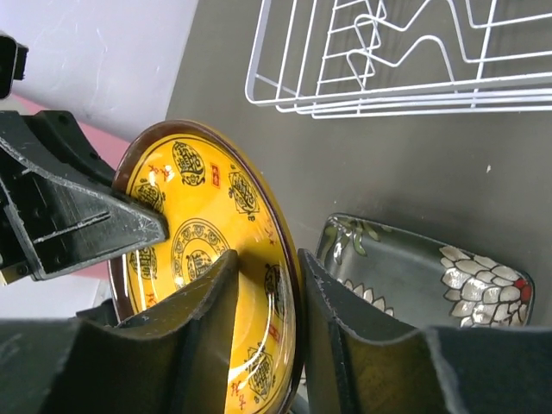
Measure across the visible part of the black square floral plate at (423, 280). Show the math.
True size ≈ 19.5 cm
Opposite edges: (317, 247), (530, 318)
Size in the image = √((530 − 317)² + (318 − 247)²) = 225 px
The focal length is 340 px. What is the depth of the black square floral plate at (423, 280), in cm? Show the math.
Depth = focal length × true size ÷ size in the image = 340 × 19.5 ÷ 225 = 29.5 cm
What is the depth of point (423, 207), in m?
0.326
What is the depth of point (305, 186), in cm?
42.5
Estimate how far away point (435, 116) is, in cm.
32.8
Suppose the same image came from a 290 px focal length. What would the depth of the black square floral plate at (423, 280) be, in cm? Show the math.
Depth = focal length × true size ÷ size in the image = 290 × 19.5 ÷ 225 = 25.1 cm
